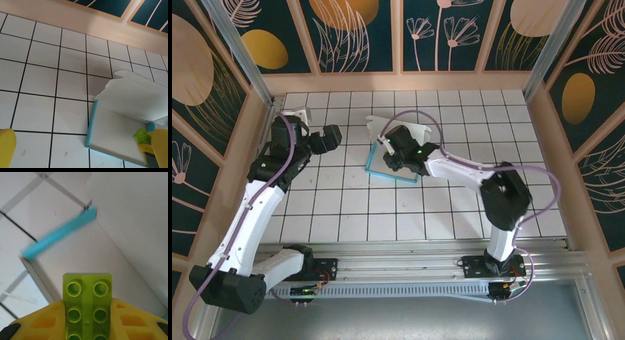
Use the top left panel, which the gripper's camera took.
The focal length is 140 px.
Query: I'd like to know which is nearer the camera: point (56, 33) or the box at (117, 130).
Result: Pretty sure it's the box at (117, 130).
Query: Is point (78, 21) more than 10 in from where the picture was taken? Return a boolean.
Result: true
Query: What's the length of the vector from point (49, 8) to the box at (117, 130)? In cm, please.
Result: Looks like 46.3 cm.
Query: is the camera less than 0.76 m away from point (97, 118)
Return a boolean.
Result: true
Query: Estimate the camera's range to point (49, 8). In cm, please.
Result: It's roughly 47.8 cm from the lens.
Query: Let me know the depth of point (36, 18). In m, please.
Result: Somewhere near 0.511 m.
